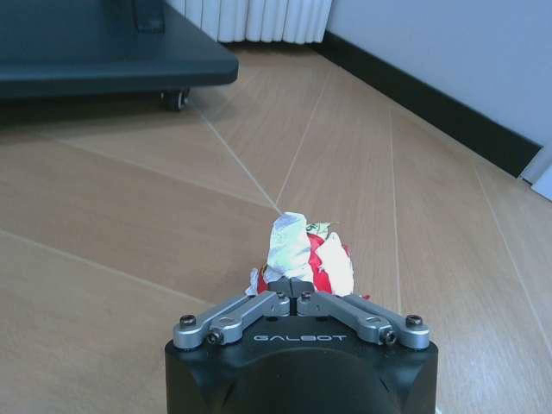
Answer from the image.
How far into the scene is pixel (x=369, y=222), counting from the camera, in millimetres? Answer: It's 395 mm away.
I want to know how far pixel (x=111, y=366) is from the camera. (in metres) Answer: 0.229 m.
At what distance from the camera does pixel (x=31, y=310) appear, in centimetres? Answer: It's about 24.5 cm away.
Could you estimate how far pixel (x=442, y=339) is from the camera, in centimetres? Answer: Estimated at 29.2 cm.
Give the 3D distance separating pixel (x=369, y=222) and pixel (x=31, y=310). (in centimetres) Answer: I'd say 33.2 cm.
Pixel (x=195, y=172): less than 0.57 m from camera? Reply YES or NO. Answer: YES.
